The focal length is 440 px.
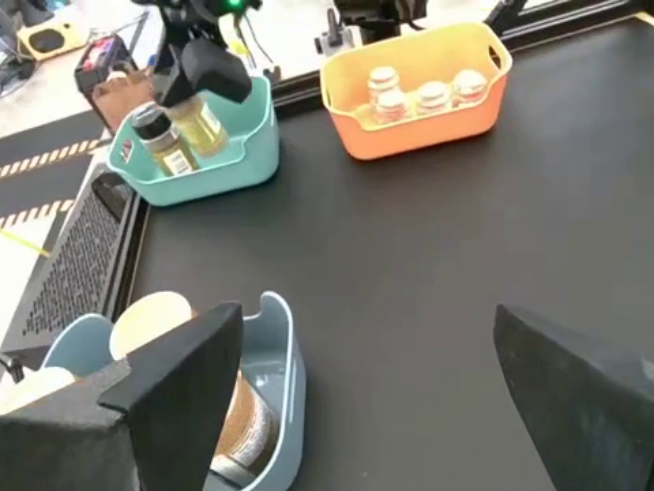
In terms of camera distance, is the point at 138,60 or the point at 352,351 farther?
the point at 138,60

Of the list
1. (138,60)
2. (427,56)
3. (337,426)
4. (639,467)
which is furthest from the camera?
(138,60)

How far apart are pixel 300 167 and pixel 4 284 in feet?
6.500

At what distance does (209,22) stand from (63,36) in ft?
12.771

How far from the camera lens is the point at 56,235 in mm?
2091

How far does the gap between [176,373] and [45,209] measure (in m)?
2.609

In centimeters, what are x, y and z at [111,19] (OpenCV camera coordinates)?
(-174.8, -182.5, 358.1)

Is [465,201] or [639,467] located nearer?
[639,467]

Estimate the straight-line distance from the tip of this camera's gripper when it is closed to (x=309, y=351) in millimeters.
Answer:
289

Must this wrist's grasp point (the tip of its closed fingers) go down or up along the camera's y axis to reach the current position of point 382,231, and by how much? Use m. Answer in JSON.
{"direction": "up", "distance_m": 0.035}

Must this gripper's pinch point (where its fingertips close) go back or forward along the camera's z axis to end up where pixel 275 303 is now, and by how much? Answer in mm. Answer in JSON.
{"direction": "forward", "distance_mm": 226}

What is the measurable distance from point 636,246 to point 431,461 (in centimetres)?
25.5

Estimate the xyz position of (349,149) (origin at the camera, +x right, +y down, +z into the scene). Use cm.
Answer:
(2.7, -11.5, 53.0)

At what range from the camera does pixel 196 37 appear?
16.98 inches

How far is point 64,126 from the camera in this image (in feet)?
9.308

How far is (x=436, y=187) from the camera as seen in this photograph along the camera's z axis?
0.480 m

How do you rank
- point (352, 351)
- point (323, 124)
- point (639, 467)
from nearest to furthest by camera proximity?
point (639, 467), point (352, 351), point (323, 124)

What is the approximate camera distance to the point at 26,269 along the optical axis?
1.976 m

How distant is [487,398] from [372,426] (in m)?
0.087

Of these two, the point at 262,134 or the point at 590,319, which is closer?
the point at 590,319

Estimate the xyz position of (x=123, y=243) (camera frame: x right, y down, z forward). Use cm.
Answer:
(-24.3, -0.2, 52.7)

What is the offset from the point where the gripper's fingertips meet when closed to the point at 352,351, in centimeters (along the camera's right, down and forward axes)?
(1.0, 7.0, 26.8)

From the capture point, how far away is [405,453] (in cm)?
31.3

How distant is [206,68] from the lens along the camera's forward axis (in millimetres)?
392

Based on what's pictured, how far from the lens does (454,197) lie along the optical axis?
1.523 ft

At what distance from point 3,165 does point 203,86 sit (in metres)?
2.965

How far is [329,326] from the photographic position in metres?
0.399
